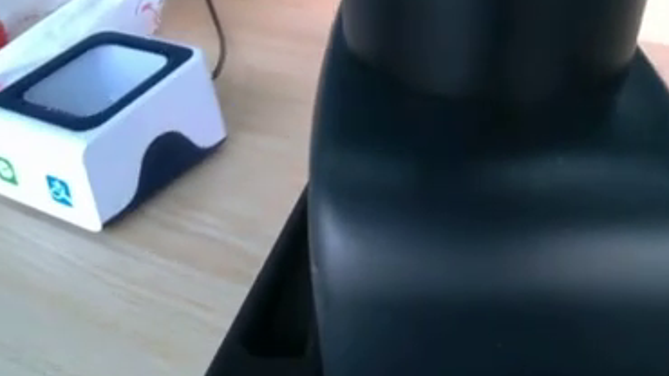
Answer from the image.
The 3D distance between the point at (140, 89) and the point at (18, 286) comes to 12 cm.
The point at (22, 310) sits 32 cm from the camera.
Looking at the point at (239, 82) and the point at (18, 286), the one further back is the point at (239, 82).
The distance between the lens and the point at (140, 89) is 35 cm.
The point at (118, 302) lies at roughly 31 cm from the camera.
